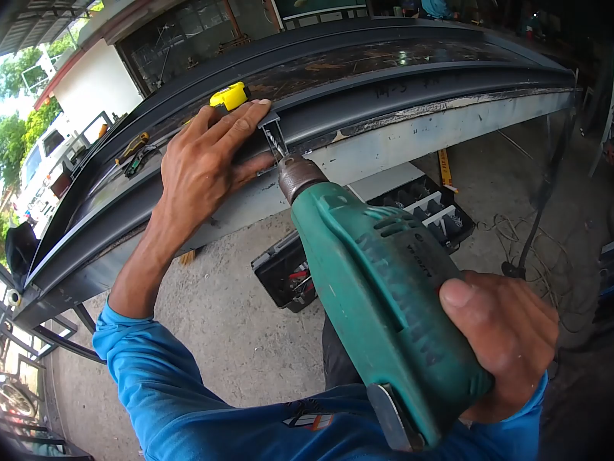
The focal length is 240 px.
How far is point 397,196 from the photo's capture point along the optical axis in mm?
1078

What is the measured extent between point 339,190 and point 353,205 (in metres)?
0.015

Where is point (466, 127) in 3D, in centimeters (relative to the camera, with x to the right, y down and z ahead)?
(26.4, -16.7, 29.4)

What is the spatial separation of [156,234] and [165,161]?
0.244 ft

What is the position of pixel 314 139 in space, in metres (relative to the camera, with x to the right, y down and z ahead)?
(0.009, -0.100, 0.248)

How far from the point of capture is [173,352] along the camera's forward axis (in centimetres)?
25.5

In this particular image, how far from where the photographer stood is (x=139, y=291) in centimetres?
22.4

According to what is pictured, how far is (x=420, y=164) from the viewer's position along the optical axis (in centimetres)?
125.2

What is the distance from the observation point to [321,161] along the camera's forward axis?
27.9 centimetres

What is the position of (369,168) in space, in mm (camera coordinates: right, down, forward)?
(86, -84, 307)

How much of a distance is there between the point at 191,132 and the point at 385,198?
3.265 ft

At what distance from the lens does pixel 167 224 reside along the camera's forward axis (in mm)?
203

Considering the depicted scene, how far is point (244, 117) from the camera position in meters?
0.187

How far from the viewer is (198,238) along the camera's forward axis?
30.4 centimetres

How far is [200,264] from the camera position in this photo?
3.974ft
